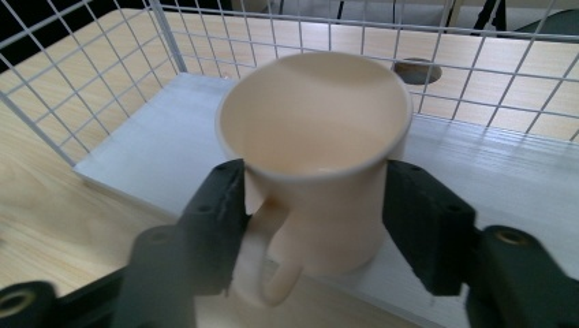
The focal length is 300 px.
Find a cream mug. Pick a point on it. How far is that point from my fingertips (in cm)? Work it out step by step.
Where the fingertips would meet: pixel (312, 181), depth ≈ 11.2 cm
Cream mug: pixel (314, 115), depth ≈ 19.3 cm
Forward = object depth − fingertip depth = 19.3 − 11.2 = 8.1 cm
Right of the fingertips ≈ 0.8 cm
Down from the fingertips ≈ -3.8 cm
Total distance = √(forward² + right² + down²) = √(8.1² + 0.8² + (-3.8)²) = 9.0 cm
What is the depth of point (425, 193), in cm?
7.7
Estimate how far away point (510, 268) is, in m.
0.06
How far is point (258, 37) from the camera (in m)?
0.40
